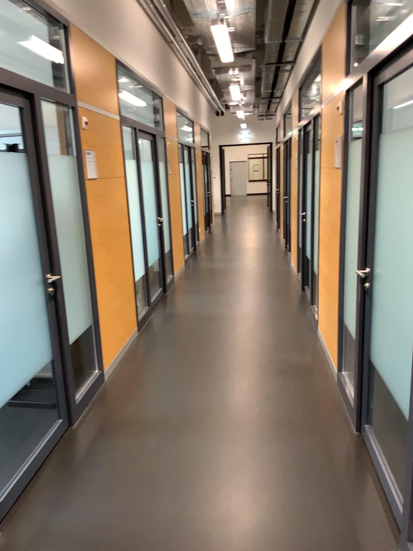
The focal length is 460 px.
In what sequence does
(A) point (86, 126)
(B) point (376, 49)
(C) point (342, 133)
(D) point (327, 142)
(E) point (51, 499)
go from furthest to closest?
(A) point (86, 126) > (D) point (327, 142) > (C) point (342, 133) > (E) point (51, 499) > (B) point (376, 49)

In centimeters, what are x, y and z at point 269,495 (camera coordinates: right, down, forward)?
(31, 112, 227)

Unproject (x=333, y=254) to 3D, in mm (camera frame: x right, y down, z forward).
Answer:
(916, -111, 3268)

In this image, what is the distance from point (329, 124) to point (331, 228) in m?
0.73

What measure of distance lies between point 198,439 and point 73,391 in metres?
0.97

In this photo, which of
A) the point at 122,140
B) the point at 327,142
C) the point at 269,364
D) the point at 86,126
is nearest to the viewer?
the point at 327,142

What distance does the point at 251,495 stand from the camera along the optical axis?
227 cm

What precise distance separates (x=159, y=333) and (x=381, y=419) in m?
2.35

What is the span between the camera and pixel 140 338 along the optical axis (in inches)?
177

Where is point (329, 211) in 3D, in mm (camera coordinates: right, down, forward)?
(899, -426, 3320)

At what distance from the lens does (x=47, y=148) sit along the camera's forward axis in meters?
2.79

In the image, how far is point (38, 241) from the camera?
2.65 metres

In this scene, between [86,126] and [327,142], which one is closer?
[327,142]

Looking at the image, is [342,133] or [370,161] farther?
[342,133]

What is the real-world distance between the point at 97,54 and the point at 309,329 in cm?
315

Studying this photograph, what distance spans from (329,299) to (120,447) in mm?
1787

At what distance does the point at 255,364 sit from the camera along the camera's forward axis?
380 cm

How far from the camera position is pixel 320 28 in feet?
12.6

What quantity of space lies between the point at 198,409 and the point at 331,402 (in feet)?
3.00

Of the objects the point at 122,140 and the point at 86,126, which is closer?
the point at 86,126

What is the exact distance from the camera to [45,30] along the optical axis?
11.3 ft

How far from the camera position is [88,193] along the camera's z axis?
347cm

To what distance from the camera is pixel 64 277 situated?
3172 mm
